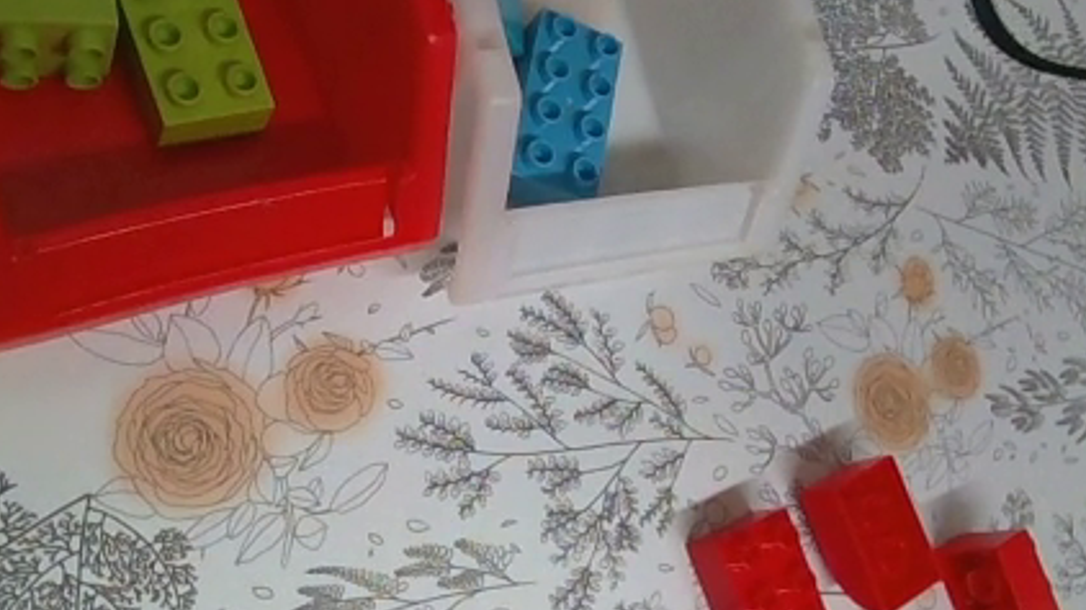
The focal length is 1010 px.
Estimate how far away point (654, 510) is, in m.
0.335
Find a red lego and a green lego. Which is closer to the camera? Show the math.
Red lego: at (750, 564), depth ≈ 32.1 cm
Green lego: at (178, 3), depth ≈ 27.9 cm
Depths: 27.9 < 32.1
Closer to the camera: green lego
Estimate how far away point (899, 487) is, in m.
0.355
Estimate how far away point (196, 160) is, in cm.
28.9
